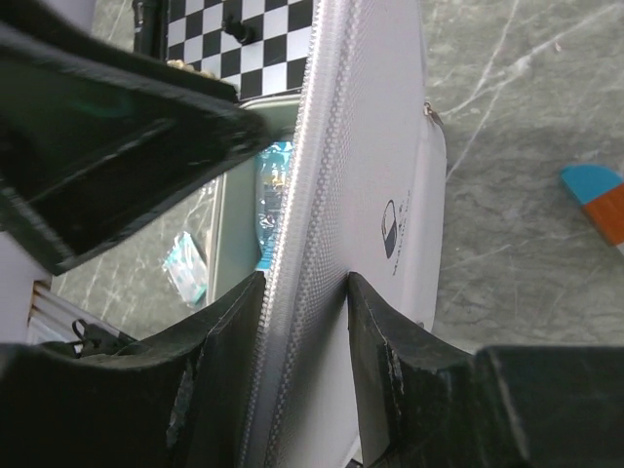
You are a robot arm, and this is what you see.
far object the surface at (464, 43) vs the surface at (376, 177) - the surface at (464, 43)
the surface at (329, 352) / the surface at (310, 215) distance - 6 cm
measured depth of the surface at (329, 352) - 14 cm
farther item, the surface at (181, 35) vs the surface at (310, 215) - the surface at (181, 35)
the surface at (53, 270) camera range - 12 cm
